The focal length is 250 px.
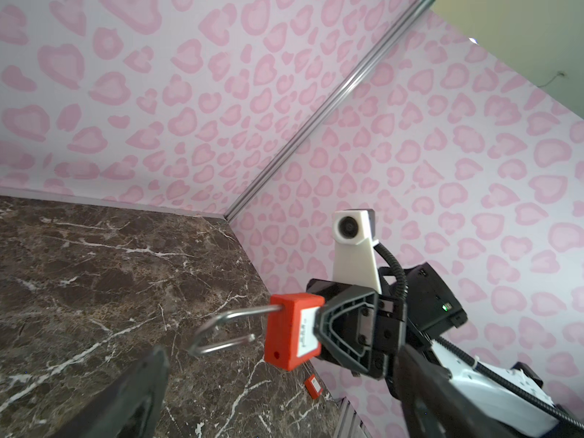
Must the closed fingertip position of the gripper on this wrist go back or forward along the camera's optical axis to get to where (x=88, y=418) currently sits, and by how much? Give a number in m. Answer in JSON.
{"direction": "back", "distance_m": 0.036}

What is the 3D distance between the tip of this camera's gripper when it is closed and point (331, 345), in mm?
106

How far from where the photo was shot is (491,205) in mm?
702

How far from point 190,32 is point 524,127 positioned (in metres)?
0.840

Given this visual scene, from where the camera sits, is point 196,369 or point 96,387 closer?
point 96,387

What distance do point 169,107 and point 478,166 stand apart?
2.673 feet

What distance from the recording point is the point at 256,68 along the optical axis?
591 mm

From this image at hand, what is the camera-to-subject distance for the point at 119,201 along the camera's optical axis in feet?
2.001

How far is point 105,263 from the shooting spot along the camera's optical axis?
459 mm

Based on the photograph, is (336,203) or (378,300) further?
(336,203)

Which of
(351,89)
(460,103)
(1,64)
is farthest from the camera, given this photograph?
(351,89)

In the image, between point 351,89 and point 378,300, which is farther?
point 351,89

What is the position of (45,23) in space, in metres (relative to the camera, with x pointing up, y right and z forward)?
(0.254, -0.341, 0.319)

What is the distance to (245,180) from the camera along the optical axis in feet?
2.970

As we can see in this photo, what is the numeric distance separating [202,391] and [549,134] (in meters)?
0.986

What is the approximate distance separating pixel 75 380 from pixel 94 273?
171 mm

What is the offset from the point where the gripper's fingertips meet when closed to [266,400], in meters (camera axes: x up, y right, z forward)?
(-0.332, -0.054, 0.456)

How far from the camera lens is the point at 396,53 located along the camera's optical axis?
80.3cm

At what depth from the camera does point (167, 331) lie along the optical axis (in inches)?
18.52

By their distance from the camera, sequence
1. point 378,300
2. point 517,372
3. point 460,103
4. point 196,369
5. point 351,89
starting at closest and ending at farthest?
point 378,300, point 517,372, point 196,369, point 460,103, point 351,89

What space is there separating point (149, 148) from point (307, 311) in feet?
1.854

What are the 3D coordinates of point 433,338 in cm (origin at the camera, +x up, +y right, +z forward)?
(-12.6, 15.8, 28.6)

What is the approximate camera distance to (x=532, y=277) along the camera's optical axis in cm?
66.1

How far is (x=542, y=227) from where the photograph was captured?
2.166 ft

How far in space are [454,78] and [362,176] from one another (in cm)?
35.9

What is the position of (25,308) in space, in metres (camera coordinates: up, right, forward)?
(-0.119, -0.380, 0.326)

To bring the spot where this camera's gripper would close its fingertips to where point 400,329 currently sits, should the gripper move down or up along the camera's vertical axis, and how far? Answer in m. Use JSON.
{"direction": "down", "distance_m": 0.040}
